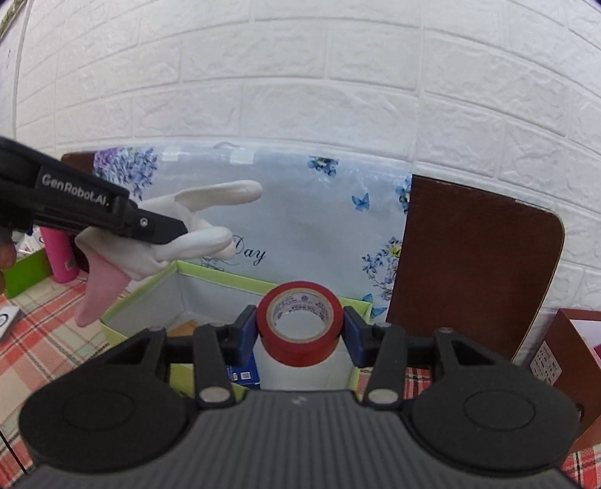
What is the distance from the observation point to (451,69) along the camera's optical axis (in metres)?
0.231

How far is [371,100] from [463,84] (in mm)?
107

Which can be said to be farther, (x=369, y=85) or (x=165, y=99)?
(x=165, y=99)

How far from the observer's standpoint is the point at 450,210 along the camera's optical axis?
269 mm

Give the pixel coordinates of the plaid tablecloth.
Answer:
[39, 340]

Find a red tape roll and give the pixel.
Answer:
(298,326)

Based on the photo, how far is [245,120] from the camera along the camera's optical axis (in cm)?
31.6

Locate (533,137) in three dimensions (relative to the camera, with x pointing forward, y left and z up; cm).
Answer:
(22.7, -26.4, 12.0)

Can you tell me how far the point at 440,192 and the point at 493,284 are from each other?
131 mm

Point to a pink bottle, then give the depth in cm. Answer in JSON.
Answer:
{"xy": [58, 255], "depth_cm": 43.1}

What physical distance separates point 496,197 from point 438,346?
0.251 metres

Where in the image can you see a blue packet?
(241, 373)

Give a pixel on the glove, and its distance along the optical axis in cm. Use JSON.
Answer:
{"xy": [192, 234], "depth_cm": 16.8}

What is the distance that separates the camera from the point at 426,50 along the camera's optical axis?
0.231m

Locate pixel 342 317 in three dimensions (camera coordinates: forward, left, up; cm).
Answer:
(12.8, -1.9, -3.3)

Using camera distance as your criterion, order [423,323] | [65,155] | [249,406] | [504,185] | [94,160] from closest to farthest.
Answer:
[249,406]
[504,185]
[423,323]
[94,160]
[65,155]

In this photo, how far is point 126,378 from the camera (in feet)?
0.181

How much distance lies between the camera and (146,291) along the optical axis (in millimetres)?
330

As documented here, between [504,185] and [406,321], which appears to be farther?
[406,321]

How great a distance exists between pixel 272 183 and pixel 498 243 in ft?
0.864

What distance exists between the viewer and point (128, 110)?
0.353 meters

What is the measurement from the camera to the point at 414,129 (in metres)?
0.270
